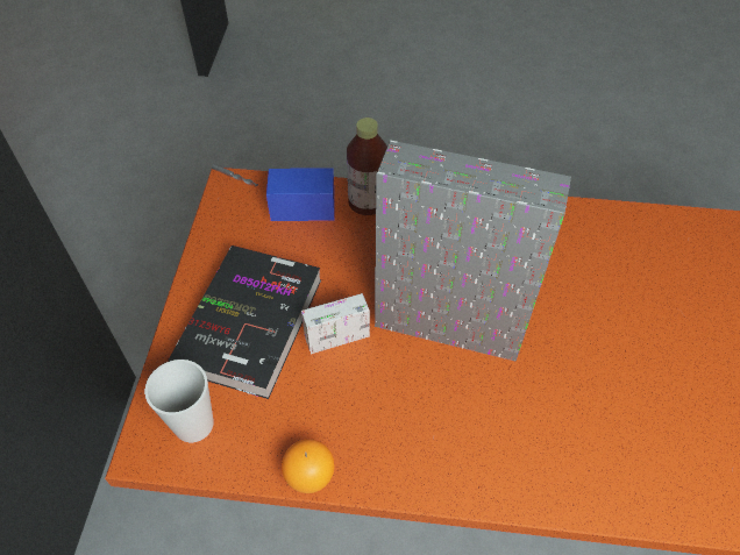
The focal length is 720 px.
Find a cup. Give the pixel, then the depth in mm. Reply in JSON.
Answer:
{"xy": [179, 395], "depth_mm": 898}

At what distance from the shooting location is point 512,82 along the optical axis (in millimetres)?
2597

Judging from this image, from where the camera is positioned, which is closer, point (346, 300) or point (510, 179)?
point (510, 179)

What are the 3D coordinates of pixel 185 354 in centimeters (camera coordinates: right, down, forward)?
(-24.2, 10.1, 94.1)

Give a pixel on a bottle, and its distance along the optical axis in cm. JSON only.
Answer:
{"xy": [364, 166], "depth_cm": 103.9}

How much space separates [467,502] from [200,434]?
0.336 meters

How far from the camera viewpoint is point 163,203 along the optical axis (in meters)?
2.248

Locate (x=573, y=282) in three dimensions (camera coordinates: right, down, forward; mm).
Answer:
(297, 7, 1048)

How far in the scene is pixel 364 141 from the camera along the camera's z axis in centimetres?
102.1

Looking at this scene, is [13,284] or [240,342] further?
[13,284]

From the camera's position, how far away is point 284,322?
0.970 m

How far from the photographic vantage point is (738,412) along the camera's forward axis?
92.5 cm

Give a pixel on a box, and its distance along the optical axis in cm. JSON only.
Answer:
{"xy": [462, 246], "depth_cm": 81.1}

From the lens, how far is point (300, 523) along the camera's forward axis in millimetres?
1658

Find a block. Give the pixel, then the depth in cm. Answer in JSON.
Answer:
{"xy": [300, 194], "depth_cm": 107.0}

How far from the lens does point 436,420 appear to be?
3.012 feet

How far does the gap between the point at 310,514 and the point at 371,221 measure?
85.7 centimetres

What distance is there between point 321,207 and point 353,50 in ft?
5.835

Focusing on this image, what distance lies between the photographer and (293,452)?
0.836m

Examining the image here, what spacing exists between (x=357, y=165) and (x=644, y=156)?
163.6 centimetres
